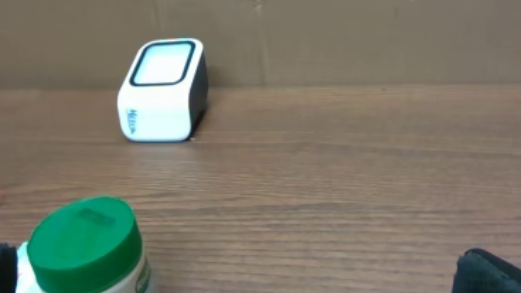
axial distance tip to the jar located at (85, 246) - 135 millimeters
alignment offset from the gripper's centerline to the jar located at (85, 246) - 89 millimeters left / 117 millimeters down
